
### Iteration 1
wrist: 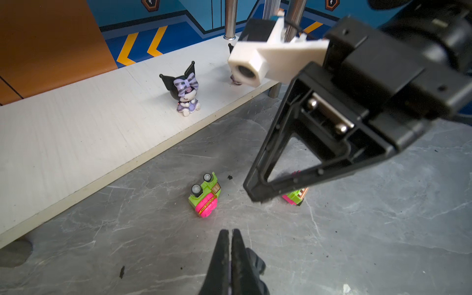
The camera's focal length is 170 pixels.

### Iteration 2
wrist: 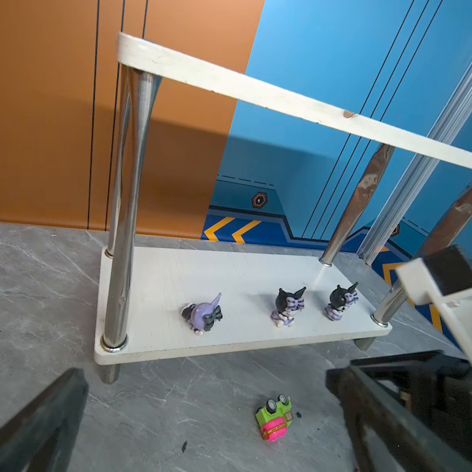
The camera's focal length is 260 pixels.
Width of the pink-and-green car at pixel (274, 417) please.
That'd be about 1.8 inches.
